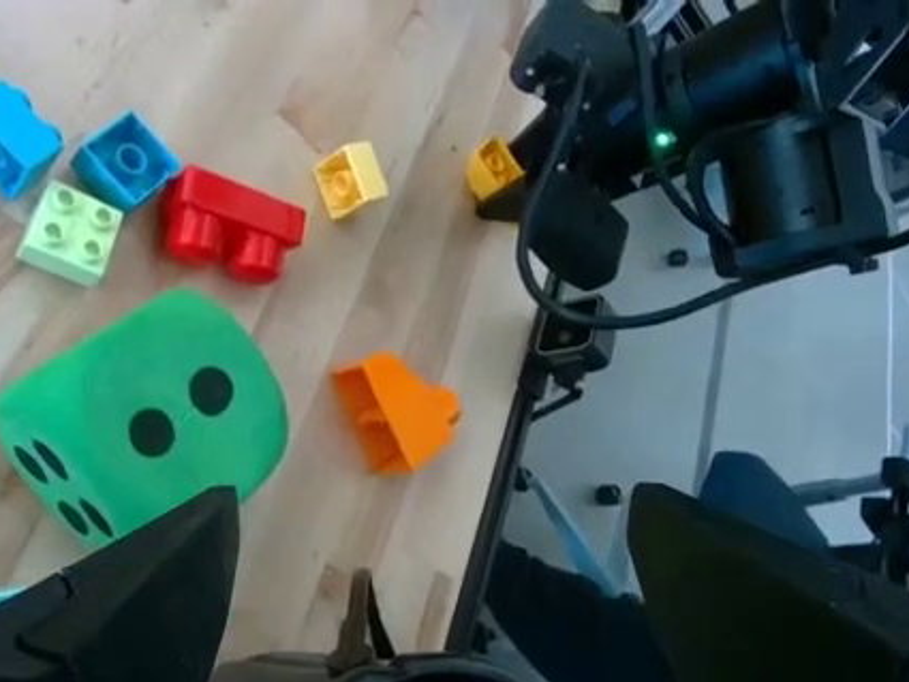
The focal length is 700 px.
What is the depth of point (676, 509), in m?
0.094
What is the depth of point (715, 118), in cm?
34.7
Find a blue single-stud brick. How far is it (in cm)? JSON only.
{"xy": [9, 142], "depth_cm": 26.3}
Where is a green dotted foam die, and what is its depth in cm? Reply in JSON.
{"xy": [142, 424], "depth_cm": 23.0}
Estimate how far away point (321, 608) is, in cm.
35.3
